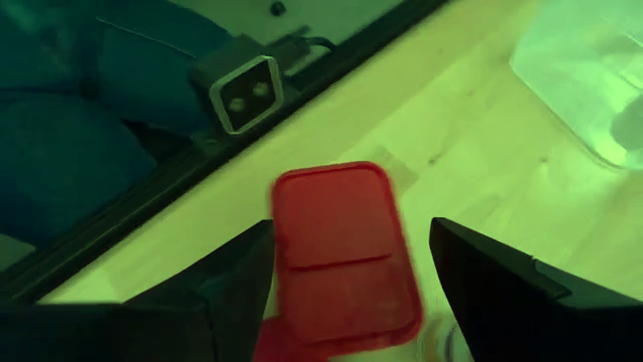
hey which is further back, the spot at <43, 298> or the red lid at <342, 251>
the spot at <43, 298>
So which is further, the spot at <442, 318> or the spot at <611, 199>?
the spot at <611, 199>
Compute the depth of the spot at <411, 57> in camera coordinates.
approx. 0.265 metres
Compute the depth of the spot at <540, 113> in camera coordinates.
approx. 0.238 metres
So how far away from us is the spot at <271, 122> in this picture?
approx. 0.231 metres
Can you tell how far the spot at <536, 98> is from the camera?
approx. 0.244 metres
